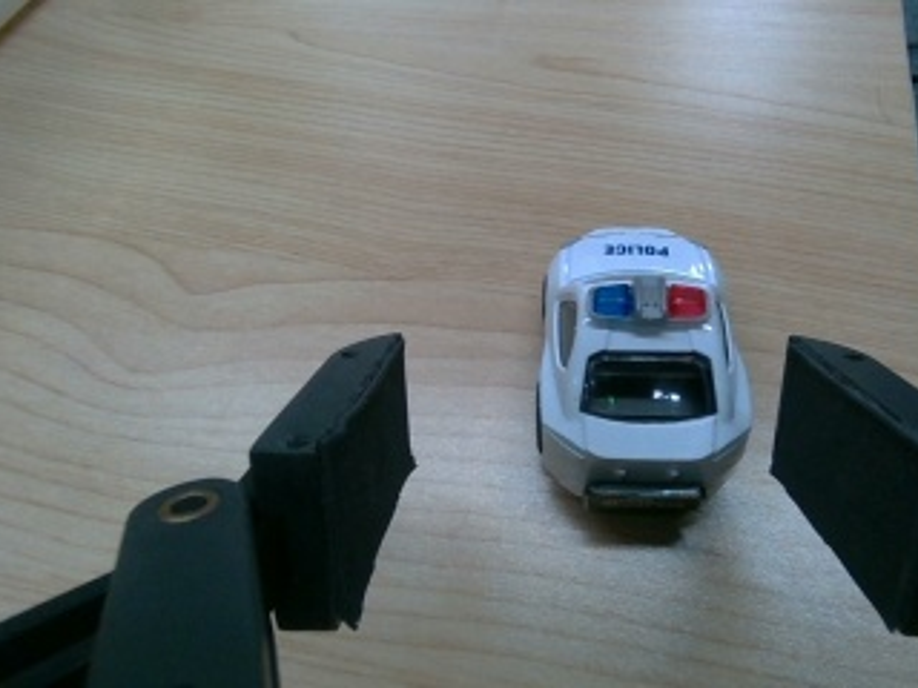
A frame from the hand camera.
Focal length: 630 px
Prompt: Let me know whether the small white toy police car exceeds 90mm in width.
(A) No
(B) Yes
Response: (A) No

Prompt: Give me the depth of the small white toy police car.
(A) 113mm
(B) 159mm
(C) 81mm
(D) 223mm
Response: (A) 113mm

